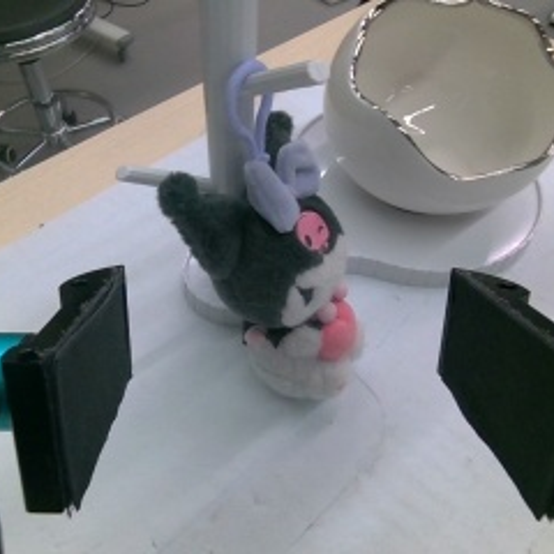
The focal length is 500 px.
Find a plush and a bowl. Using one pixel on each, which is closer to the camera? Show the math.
Plush: at (266, 241), depth ≈ 19.4 cm
Bowl: at (451, 100), depth ≈ 32.7 cm
Depths: 19.4 < 32.7
Closer: plush
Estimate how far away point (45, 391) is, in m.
0.071
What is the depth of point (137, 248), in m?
0.315
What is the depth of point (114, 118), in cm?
125.7
